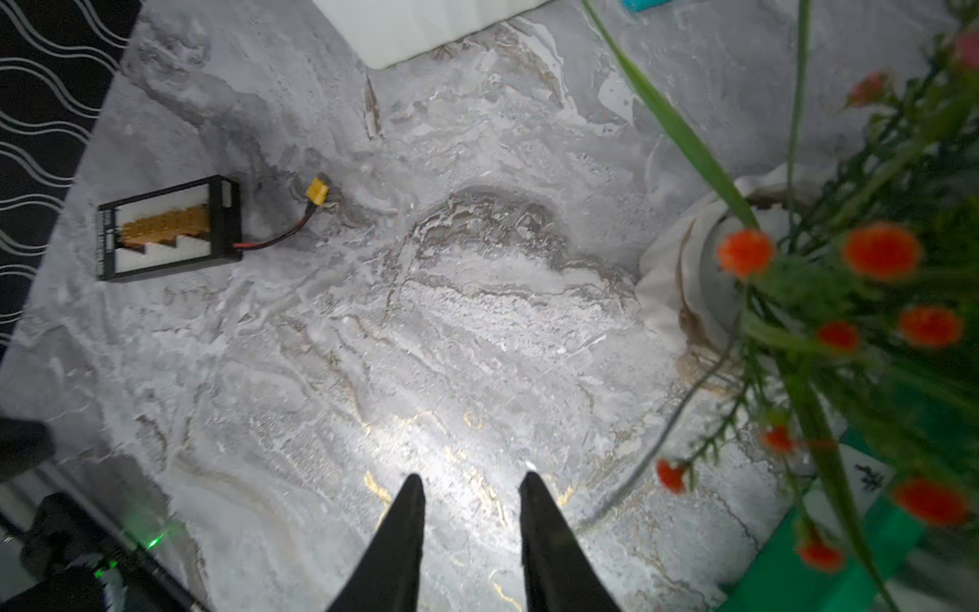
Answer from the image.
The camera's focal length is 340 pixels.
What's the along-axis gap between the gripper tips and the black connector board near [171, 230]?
Approx. 21.2 cm

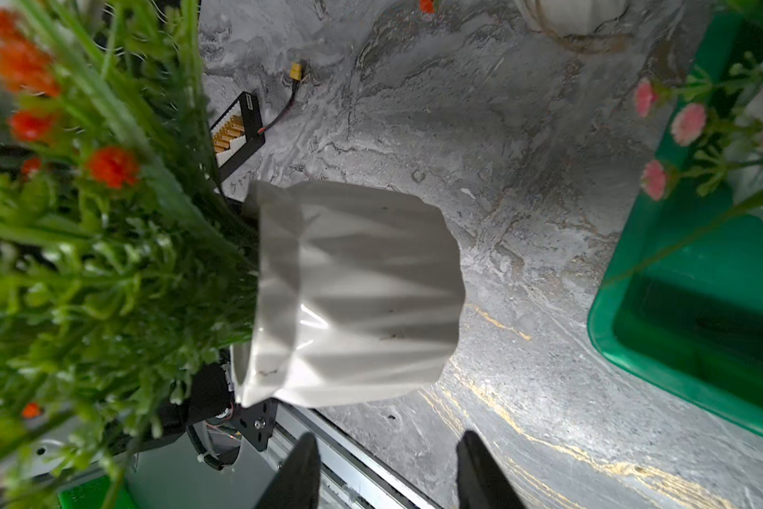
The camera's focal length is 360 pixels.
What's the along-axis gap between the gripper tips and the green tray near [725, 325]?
Approx. 9.9 cm

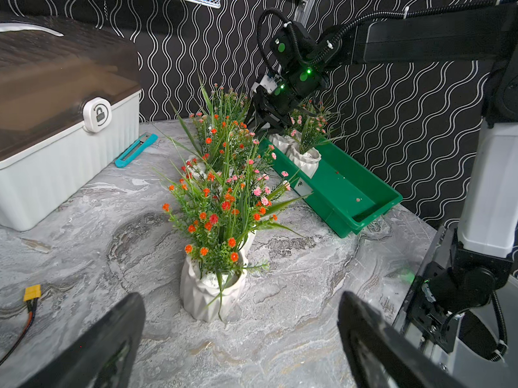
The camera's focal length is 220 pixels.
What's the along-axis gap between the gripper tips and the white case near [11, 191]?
Approx. 18.1 cm

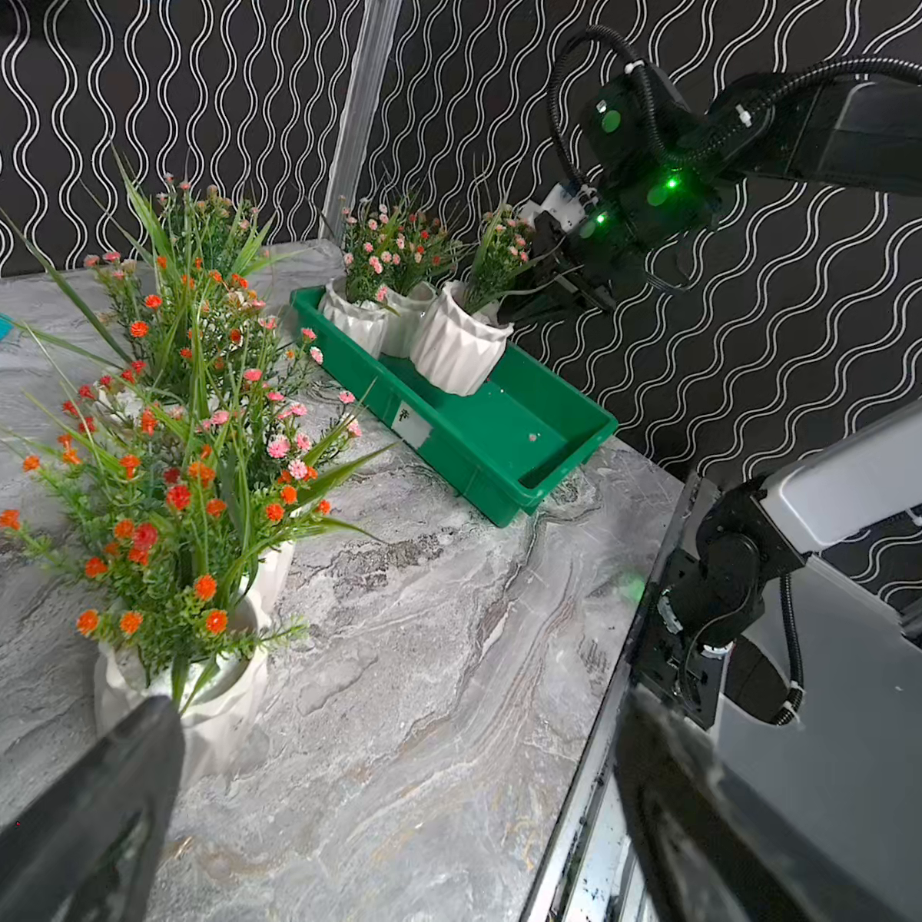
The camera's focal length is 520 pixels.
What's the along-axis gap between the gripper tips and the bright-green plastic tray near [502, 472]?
Approx. 37.8 cm

